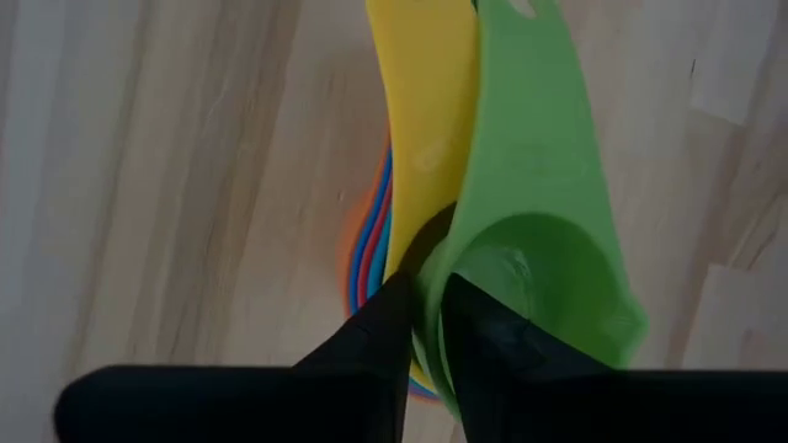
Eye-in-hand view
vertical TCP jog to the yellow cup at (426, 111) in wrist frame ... up by 48 mm
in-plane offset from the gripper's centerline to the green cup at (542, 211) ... right by 26 mm / up by 25 mm
